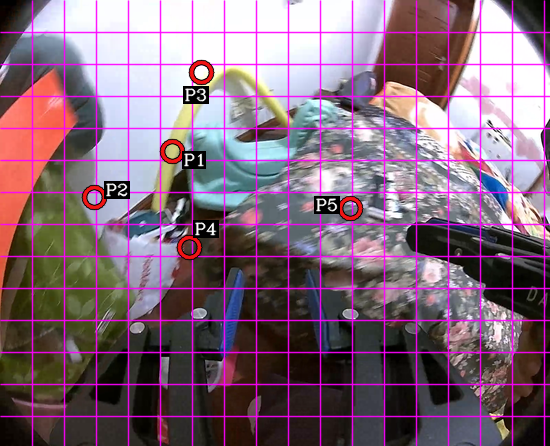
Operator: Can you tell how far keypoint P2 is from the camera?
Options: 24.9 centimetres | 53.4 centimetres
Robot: 53.4 centimetres
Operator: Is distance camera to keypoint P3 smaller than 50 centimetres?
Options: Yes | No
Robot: No
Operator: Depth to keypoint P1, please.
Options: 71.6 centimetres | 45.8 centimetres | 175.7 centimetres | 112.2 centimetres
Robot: 71.6 centimetres
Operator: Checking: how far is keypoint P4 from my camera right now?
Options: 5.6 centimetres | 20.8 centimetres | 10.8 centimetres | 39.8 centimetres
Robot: 39.8 centimetres
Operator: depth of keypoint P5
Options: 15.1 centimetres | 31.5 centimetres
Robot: 31.5 centimetres
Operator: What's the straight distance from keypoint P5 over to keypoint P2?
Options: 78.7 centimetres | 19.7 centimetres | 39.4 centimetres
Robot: 78.7 centimetres
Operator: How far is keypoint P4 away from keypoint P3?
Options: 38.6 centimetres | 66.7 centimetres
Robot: 66.7 centimetres
